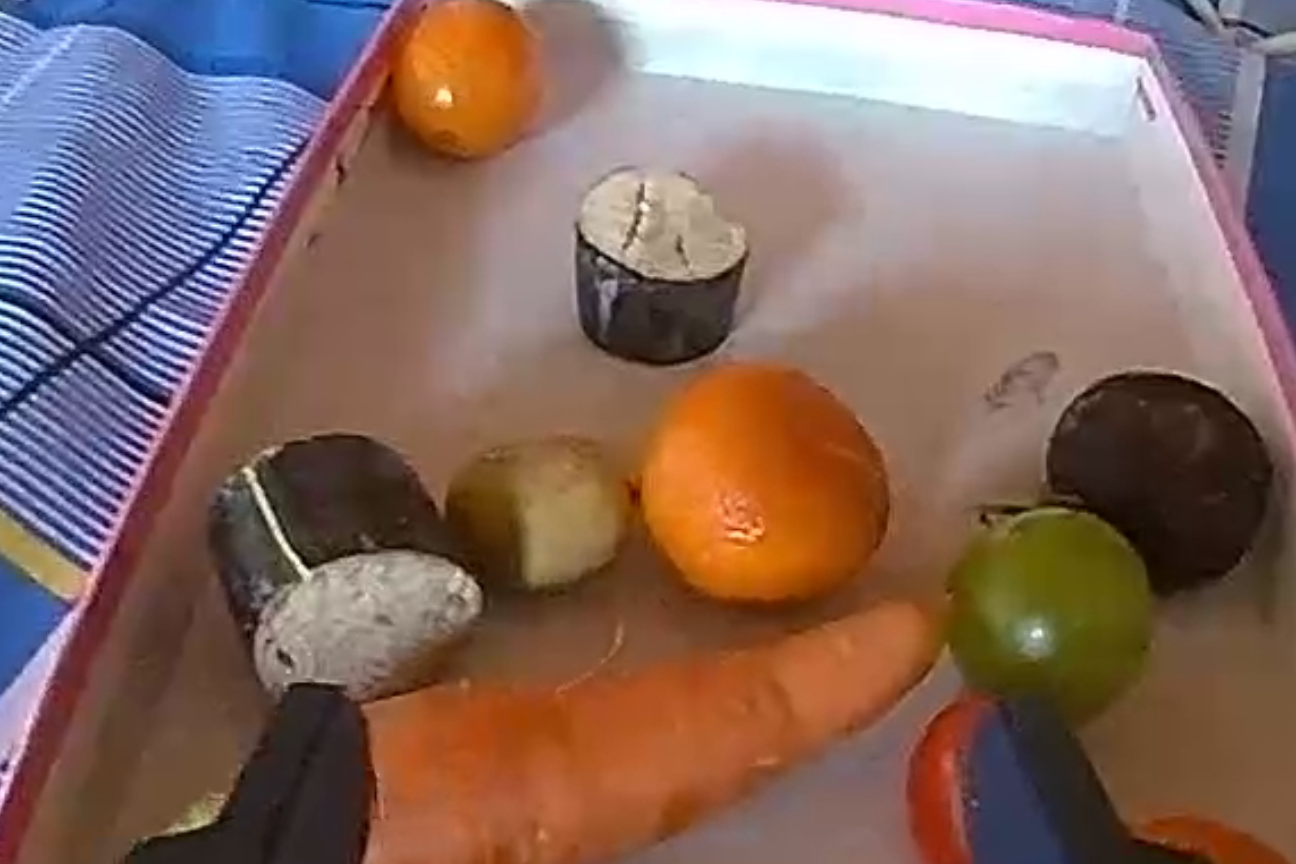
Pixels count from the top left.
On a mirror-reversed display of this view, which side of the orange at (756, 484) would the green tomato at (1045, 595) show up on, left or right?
Left

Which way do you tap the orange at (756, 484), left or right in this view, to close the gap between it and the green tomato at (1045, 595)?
Right

